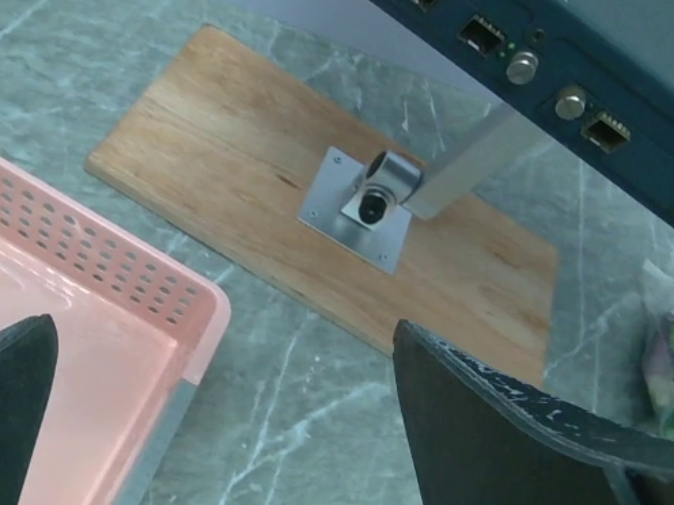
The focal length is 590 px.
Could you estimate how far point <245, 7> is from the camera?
about 0.63 m
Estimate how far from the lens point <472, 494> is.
about 0.10 m
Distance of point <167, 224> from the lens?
about 0.46 m
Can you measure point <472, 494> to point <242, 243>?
about 0.39 m
